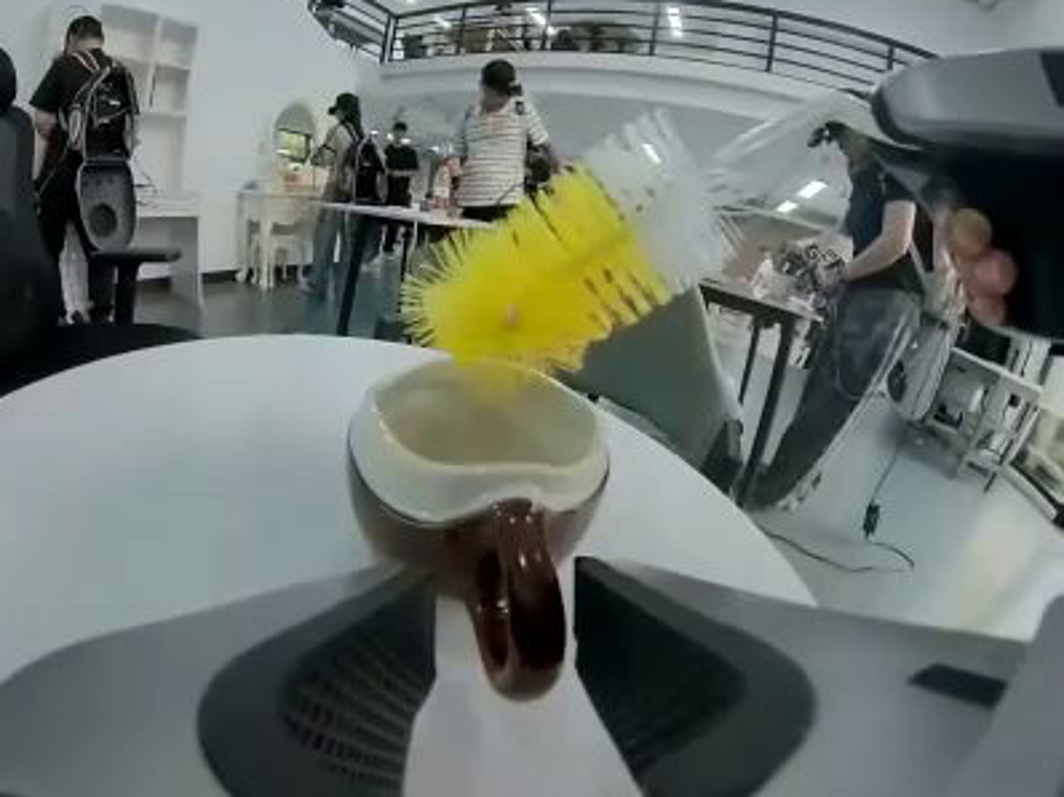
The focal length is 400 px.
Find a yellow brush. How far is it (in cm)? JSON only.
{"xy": [624, 234], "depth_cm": 12.8}
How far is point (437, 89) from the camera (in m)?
4.598
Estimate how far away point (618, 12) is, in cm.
362.1
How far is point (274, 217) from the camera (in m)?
2.713
